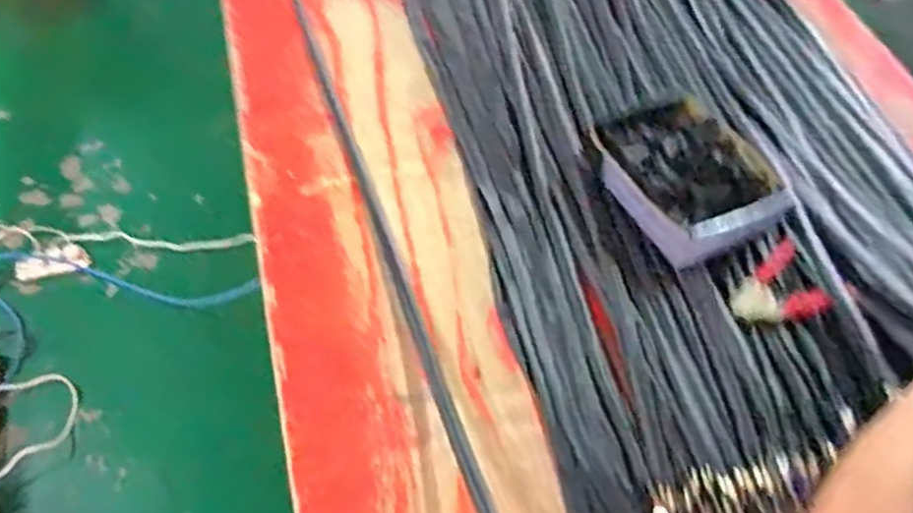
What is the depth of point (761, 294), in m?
0.960
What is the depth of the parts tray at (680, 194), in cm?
106.0
